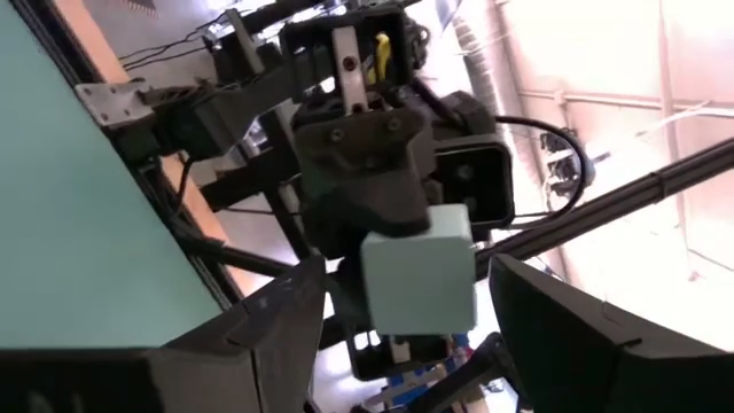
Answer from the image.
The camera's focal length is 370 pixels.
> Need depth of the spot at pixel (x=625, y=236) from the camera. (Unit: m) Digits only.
3.261
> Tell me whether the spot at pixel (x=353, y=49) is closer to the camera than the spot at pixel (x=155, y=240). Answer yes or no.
yes
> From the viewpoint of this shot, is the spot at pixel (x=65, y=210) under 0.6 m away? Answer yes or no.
yes
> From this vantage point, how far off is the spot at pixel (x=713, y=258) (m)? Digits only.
2.563
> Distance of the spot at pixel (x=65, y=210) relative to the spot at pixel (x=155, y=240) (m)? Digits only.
0.116
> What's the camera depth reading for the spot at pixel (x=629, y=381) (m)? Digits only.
0.055
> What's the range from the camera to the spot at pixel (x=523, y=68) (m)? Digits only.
3.727
